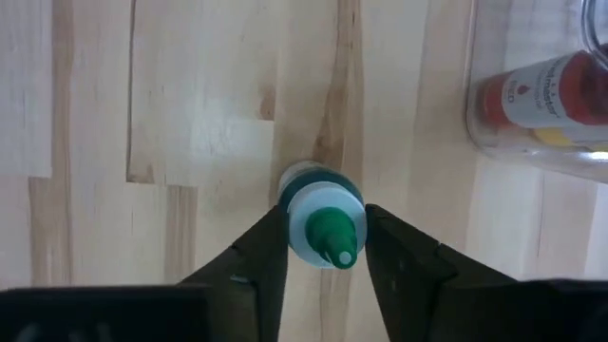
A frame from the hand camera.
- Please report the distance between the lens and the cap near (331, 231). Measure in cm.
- 9.1 cm
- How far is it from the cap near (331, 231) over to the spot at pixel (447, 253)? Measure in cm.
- 3.2 cm
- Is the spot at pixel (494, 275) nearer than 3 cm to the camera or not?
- No
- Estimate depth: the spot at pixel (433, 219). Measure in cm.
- 20.2 cm
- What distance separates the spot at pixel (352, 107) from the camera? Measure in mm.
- 192 mm
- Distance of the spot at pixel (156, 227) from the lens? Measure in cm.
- 19.1 cm
